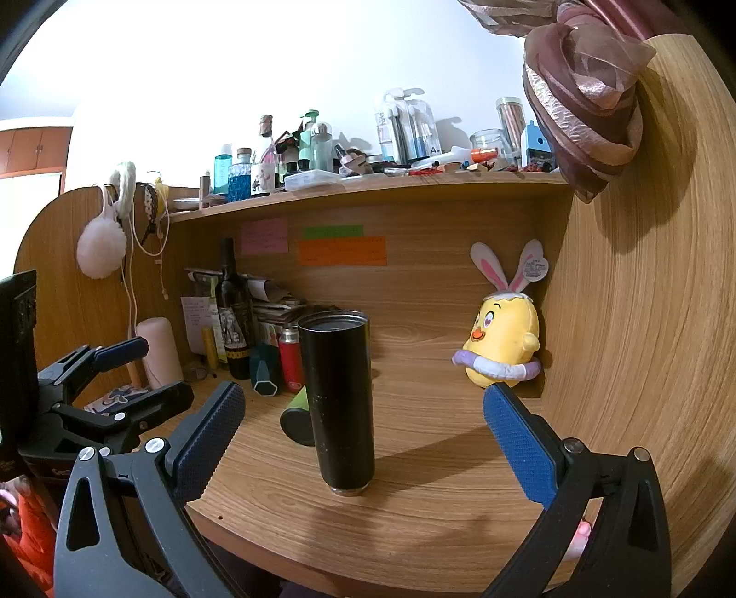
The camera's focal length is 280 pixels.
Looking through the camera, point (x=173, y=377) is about 0.474 m away.
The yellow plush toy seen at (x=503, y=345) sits 0.417 m from the camera.
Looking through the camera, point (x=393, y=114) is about 0.470 m away.
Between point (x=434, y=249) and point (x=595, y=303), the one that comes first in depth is point (x=595, y=303).
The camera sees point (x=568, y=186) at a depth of 0.285 m.
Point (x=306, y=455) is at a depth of 0.346 m.
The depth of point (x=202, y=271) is 0.582 m.
